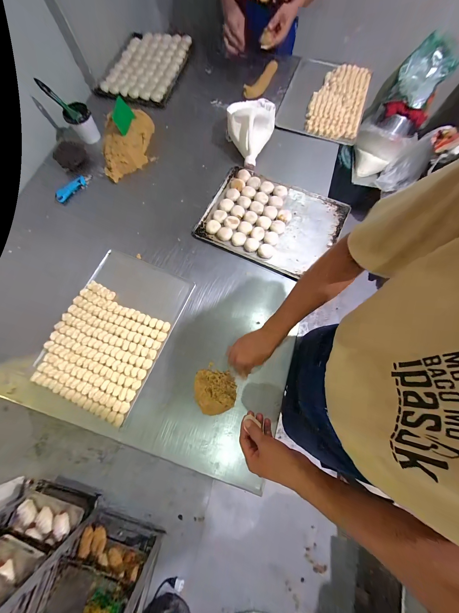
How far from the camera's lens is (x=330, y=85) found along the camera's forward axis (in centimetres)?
91.3

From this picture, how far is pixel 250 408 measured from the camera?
583 mm

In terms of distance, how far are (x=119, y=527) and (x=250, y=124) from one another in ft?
6.827

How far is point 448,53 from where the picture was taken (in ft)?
3.567

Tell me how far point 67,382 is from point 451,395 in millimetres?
813

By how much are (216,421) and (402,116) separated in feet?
6.279

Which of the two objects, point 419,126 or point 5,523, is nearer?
point 5,523

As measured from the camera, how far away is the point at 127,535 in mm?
1172

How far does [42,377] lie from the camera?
0.614 metres

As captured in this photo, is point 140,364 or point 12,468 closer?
point 140,364

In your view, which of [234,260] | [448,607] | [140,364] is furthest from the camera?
[234,260]

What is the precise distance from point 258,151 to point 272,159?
0.418 feet

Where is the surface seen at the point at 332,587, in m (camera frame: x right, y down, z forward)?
(0.551, 1.497, 1.111)

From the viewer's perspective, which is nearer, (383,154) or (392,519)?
(392,519)

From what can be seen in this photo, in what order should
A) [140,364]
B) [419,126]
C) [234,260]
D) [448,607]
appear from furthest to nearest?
1. [419,126]
2. [234,260]
3. [140,364]
4. [448,607]

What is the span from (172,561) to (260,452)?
147.7cm

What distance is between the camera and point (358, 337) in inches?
14.28

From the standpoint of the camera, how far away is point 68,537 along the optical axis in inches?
41.88

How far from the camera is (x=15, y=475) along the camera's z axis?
1368 millimetres

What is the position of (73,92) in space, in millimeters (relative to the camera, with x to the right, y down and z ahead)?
(-766, -1044, 1022)

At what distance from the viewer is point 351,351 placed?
37.0 centimetres

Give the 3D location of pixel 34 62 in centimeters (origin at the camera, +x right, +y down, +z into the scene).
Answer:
(-84.9, -106.3, 90.9)

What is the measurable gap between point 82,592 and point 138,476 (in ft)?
1.609
